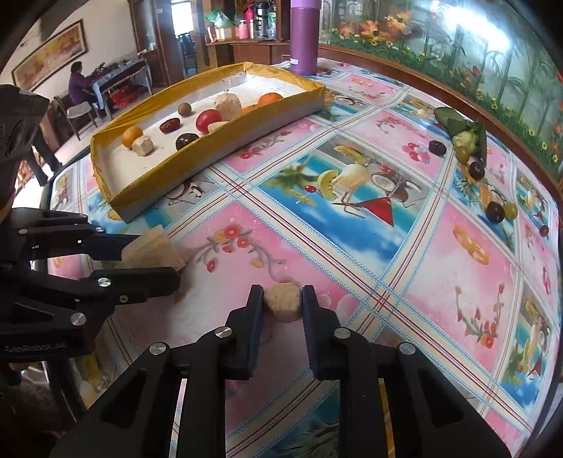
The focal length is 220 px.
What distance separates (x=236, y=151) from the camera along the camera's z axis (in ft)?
0.696

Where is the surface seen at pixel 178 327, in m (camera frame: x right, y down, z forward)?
(-0.063, 0.057, 0.115)

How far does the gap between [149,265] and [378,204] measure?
0.582 feet

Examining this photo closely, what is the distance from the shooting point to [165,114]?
270 millimetres

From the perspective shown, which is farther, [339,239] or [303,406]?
[339,239]

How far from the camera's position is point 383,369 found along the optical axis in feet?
0.201

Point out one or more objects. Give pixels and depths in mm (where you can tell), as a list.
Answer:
- oranges (270, 99)
- purple bottle (304, 39)
- tray (169, 169): 161 mm

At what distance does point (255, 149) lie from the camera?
0.698 feet

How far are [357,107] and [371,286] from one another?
0.287 metres

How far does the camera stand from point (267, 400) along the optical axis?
9.3 centimetres

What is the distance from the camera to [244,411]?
0.291 feet

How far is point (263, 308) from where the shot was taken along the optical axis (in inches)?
4.45

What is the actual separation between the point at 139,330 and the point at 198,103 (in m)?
0.335

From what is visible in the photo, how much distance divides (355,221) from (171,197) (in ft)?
0.521

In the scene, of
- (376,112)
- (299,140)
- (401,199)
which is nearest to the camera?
(401,199)

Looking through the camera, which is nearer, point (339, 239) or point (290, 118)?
point (339, 239)

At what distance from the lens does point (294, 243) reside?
15.0 cm

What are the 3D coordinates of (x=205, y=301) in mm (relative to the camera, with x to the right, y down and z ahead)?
(-47, 41, 127)
